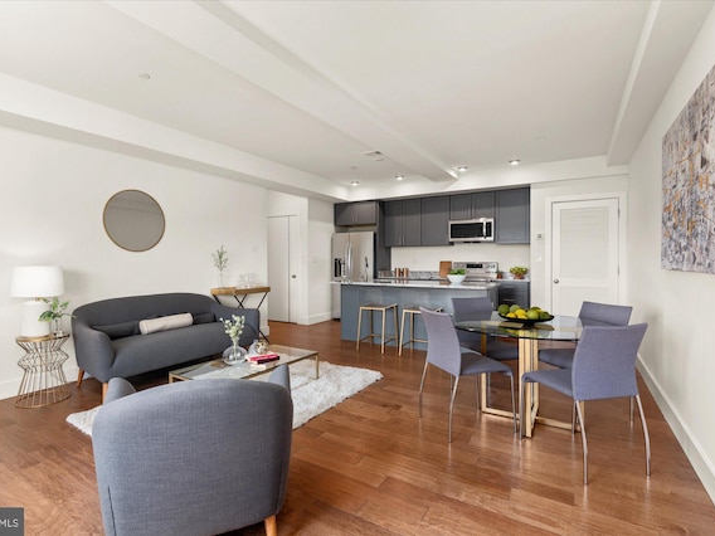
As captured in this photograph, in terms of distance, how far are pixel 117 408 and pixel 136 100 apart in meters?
3.20

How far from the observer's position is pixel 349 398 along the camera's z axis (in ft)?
11.2

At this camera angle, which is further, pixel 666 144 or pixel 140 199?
pixel 140 199

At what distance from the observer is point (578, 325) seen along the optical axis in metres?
3.05

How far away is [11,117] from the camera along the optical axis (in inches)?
122

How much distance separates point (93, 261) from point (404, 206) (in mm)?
5269

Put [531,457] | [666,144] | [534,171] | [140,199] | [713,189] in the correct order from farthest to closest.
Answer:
[534,171], [140,199], [666,144], [531,457], [713,189]

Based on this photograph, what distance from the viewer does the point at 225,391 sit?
135 centimetres

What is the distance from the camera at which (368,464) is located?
92.2 inches

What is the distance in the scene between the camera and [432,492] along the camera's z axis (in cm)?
208

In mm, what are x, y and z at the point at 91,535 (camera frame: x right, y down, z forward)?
(-1215, 1219, 1693)

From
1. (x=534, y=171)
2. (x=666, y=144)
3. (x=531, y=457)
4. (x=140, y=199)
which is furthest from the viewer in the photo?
(x=534, y=171)

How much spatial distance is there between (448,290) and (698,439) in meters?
2.94

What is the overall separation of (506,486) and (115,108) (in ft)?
14.7

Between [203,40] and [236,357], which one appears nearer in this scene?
[203,40]

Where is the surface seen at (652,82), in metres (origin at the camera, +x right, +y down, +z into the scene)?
(2.17, -1.37, 2.94)

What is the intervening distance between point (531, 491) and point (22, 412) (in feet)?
12.6

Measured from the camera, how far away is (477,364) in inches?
114

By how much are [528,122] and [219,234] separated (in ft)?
13.6

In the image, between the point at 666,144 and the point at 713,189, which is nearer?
the point at 713,189

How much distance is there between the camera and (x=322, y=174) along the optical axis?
255 inches

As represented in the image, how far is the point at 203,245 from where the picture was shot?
206 inches

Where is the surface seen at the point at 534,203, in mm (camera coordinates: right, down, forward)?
(2738, -1009, 6110)
